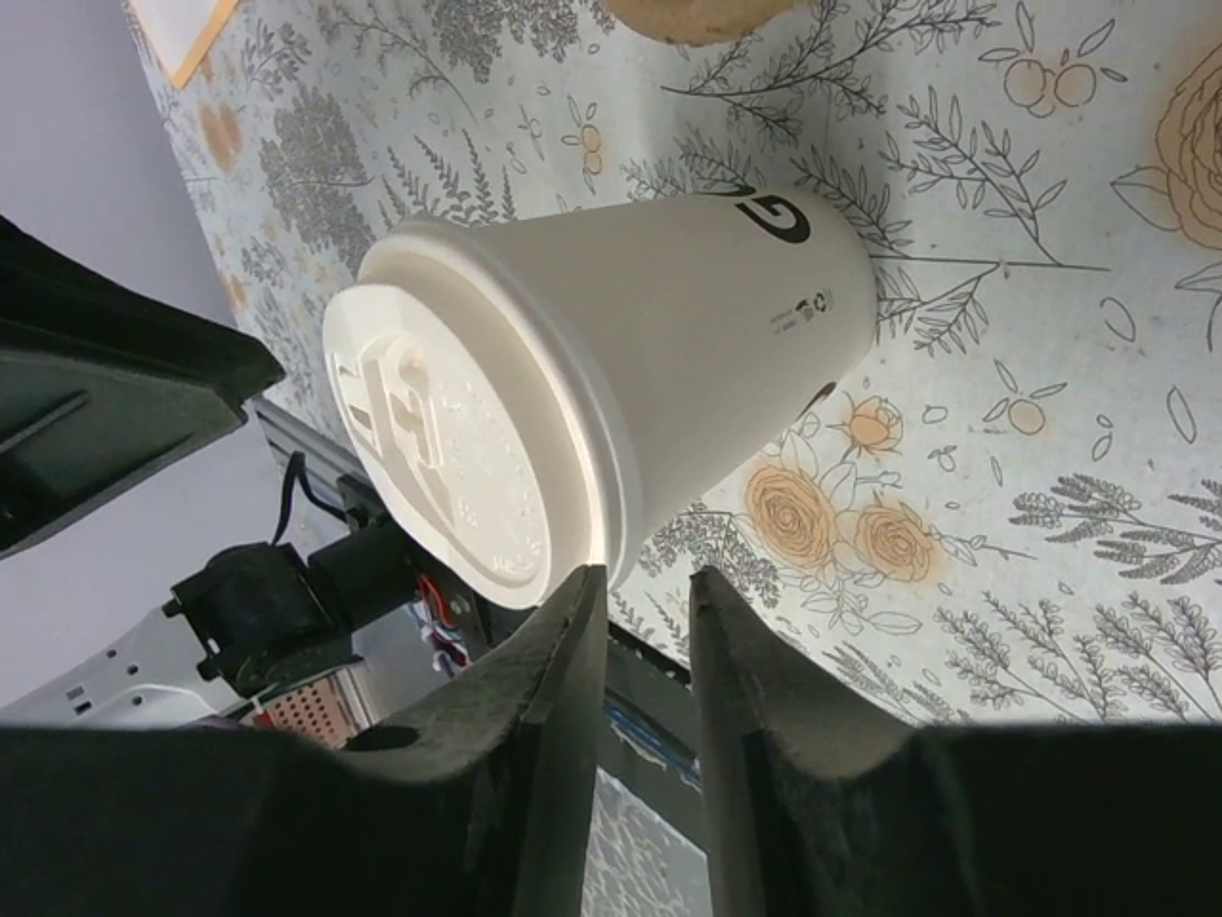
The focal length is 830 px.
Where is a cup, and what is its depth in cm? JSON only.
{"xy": [579, 354], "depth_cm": 14.7}
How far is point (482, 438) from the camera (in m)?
0.160
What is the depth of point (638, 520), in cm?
16.1
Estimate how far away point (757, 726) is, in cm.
7.4
